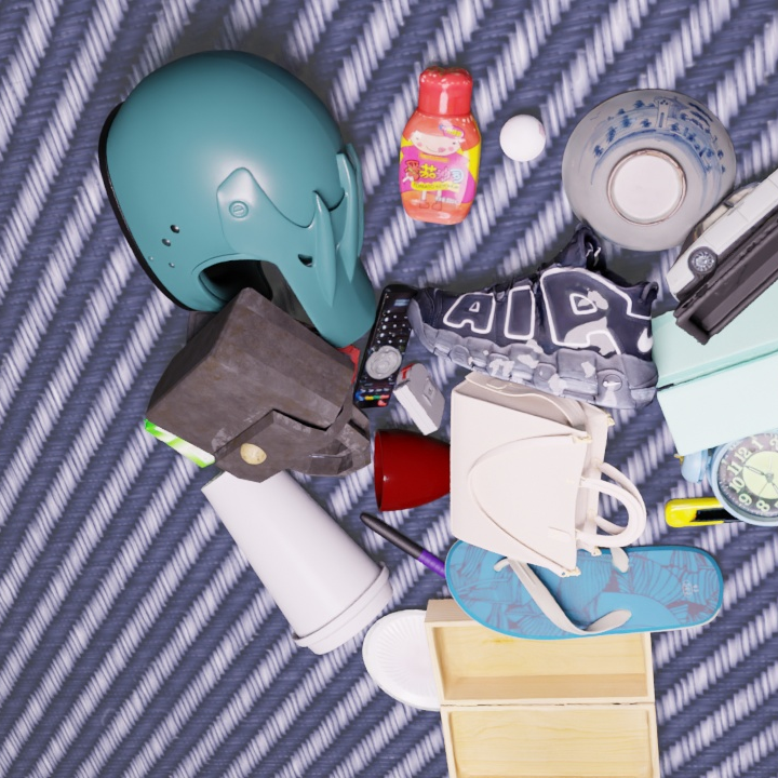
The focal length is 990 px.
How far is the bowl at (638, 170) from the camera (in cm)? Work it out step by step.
Edges: (561, 170), (735, 170)
Actual span parallel to the image plane ≈ 15.2 cm
Apparent span = 735 - 561 = 174 px
Distance = focal length * actual span / apparent span = 990 * 15.2 / 174 = 86.5 cm
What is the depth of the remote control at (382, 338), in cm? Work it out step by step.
Edges: (408, 284), (364, 409)
Actual span parallel to the image plane ≈ 13.5 cm
Apparent span = sqrt((408 - 364)^2 + (409 - 284)^2) = 133 px
Distance = focal length * actual span / apparent span = 990 * 13.5 / 133 = 100.5 cm
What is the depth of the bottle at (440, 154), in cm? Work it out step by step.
Edges: (447, 66), (438, 224)
Actual span parallel to the image plane ≈ 14.3 cm
Apparent span = sqrt((447 - 438)^2 + (224 - 66)^2) = 158 px
Distance = focal length * actual span / apparent span = 990 * 14.3 / 158 = 89.6 cm
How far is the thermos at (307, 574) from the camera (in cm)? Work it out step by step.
Edges: (220, 473), (331, 651)
Actual span parallel to the image plane ≈ 23.2 cm
Apparent span = sqrt((331 - 220)^2 + (651 - 473)^2) = 210 px
Distance = focal length * actual span / apparent span = 990 * 23.2 / 210 = 109.4 cm
